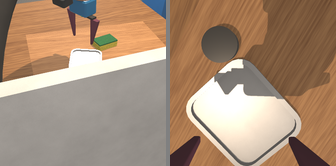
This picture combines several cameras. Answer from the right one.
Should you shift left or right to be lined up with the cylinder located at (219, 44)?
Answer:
Looks like left.
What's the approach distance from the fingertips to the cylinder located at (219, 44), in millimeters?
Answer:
Around 76 millimeters to go.
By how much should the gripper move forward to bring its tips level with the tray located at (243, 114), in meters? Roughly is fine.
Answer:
0.10 meters forward.
